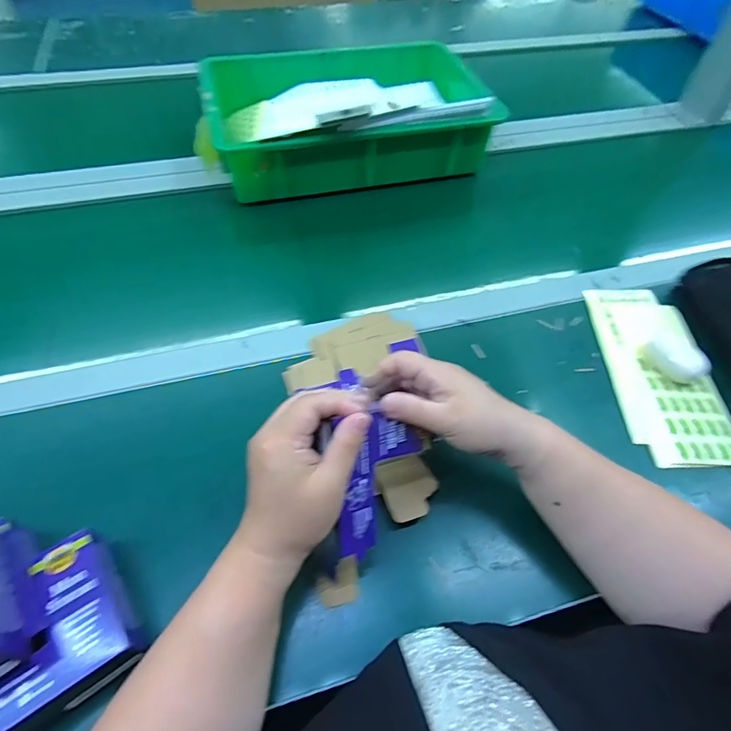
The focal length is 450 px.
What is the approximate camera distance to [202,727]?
0.257m

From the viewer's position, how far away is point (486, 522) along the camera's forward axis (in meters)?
0.395

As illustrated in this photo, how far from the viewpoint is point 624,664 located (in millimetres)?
243

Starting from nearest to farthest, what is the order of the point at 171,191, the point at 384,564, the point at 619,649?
1. the point at 619,649
2. the point at 384,564
3. the point at 171,191

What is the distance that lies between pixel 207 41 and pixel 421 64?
0.571 metres

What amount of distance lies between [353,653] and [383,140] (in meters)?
0.595

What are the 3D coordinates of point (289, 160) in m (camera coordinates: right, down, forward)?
(-0.101, -0.275, 0.600)

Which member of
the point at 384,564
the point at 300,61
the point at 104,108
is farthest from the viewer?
the point at 104,108

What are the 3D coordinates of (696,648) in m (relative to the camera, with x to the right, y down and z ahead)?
(0.181, 0.155, 0.246)

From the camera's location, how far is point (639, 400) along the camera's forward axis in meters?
0.475

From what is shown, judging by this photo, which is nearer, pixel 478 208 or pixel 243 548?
pixel 243 548

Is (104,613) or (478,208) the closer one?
(104,613)

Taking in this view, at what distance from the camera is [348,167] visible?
0.638 metres

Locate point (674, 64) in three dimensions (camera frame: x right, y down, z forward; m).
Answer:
(0.701, -0.681, 1.016)

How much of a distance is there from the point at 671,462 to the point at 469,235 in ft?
1.756

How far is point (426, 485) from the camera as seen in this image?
1.321ft

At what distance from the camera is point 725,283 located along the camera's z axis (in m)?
0.529

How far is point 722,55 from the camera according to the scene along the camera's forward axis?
2.574 ft

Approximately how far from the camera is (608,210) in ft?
4.285

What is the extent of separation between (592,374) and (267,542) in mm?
398

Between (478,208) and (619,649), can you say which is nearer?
(619,649)

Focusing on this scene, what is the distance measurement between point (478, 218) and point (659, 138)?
69.9 cm

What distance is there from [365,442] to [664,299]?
474 millimetres
